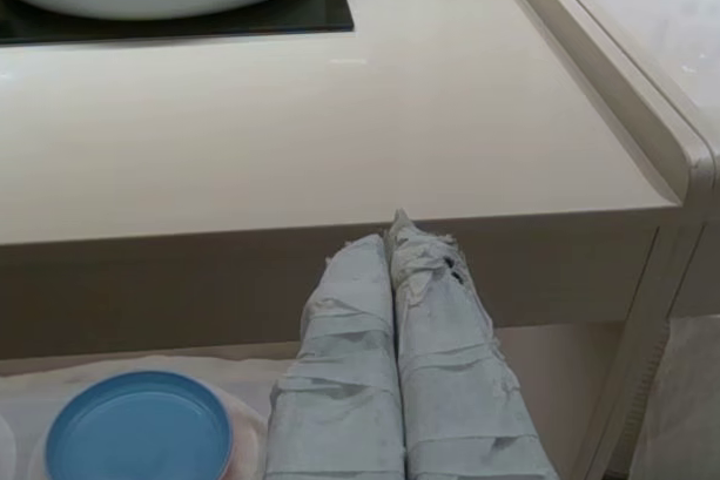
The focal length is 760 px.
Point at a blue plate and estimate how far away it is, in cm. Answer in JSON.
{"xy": [139, 437], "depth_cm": 81.3}
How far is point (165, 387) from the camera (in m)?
0.850
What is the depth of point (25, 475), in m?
0.786
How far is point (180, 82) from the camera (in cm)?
55.7
